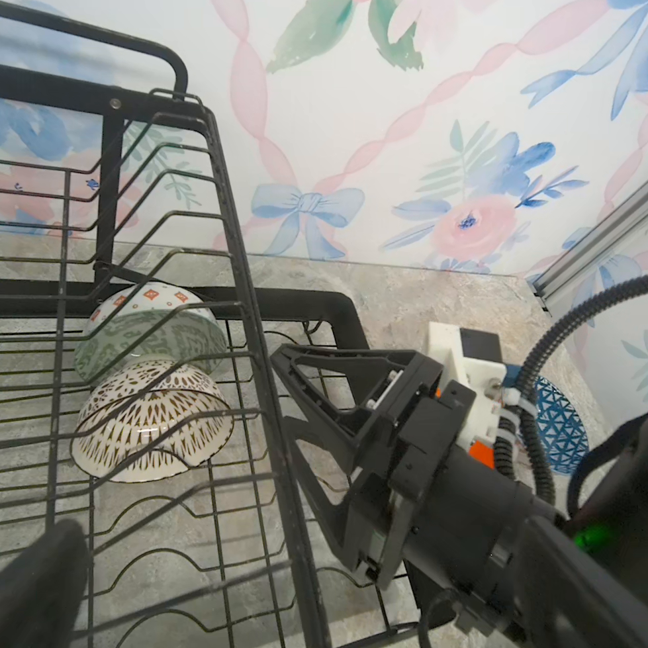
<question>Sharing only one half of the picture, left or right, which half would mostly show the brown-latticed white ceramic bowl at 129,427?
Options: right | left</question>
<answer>left</answer>
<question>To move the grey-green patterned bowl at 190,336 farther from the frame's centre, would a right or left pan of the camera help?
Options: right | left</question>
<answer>right</answer>
